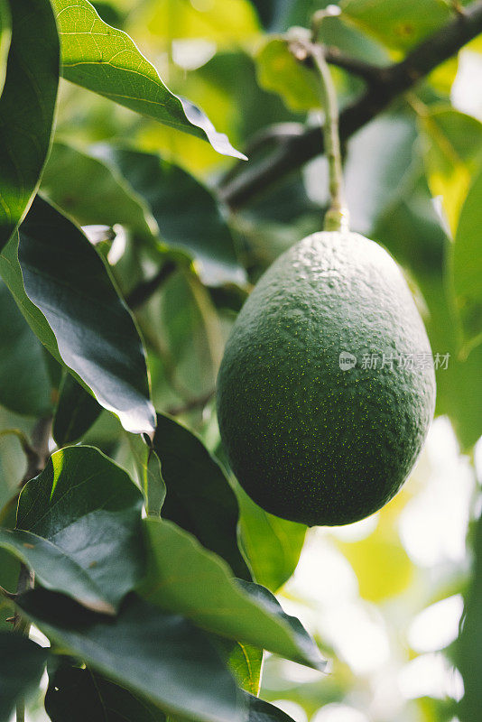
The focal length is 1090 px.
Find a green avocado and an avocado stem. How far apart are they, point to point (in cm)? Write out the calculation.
Green avocado: pixel (326, 384), depth ≈ 36.0 cm
Avocado stem: pixel (331, 145), depth ≈ 44.7 cm
Offset across the image ≈ 9.6 cm
Depth offset = 44.7 − 36.0 = 8.7 cm
Distance = √(offset across the image² + depth offset²) = √(9.6² + 8.7²) = 13.0 cm
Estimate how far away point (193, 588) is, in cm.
30.3
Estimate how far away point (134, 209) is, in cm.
47.2
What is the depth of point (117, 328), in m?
0.373
